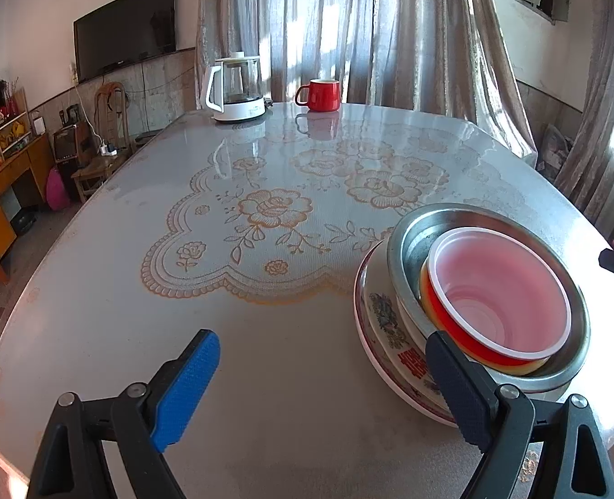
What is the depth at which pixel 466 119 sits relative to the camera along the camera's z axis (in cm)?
143.5

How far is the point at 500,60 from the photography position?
1205 millimetres

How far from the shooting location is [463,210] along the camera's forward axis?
0.209 metres

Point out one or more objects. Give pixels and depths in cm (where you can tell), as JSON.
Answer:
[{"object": "flowered plate", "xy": [383, 313], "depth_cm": 17.5}, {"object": "glass kettle", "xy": [236, 89]}, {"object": "steel bowl", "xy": [410, 245], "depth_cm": 18.6}, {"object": "red mug", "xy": [322, 94], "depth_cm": 65.4}, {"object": "yellow bowl", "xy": [517, 365], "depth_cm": 10.8}, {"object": "table", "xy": [256, 218], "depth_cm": 31.8}]

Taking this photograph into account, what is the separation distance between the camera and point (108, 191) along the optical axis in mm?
386

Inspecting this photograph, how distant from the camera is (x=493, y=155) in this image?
1.781 feet

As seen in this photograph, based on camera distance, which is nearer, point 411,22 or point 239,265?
point 239,265

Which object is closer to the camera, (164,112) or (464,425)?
(464,425)

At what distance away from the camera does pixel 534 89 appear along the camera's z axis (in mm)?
1543

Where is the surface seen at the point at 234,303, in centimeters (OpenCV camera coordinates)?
(-6.2, 4.5, 22.8)

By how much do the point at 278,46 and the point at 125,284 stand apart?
5.840 ft

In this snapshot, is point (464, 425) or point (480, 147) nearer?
point (464, 425)

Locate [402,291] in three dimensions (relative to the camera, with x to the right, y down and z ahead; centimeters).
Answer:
(5.2, 2.3, 14.7)

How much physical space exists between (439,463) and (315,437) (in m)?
0.086

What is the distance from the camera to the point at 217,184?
1.249ft

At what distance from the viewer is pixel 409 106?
1.596m

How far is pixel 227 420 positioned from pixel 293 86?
1878mm

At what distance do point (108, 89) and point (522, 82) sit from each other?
3395 mm
